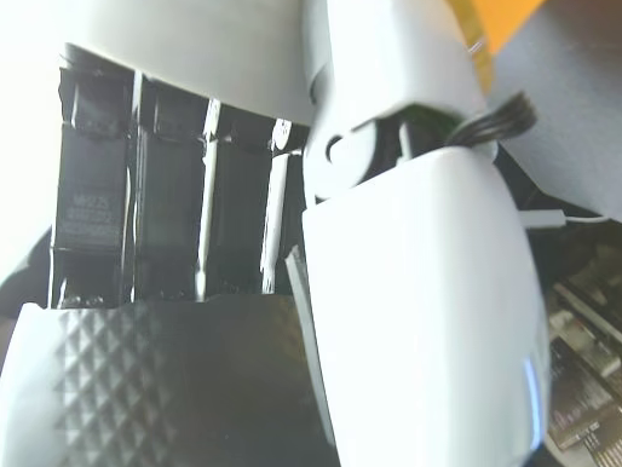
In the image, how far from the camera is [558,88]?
1.365 ft

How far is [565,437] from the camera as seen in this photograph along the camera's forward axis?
1934mm

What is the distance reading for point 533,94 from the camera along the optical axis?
0.477m

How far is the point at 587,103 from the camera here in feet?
1.279
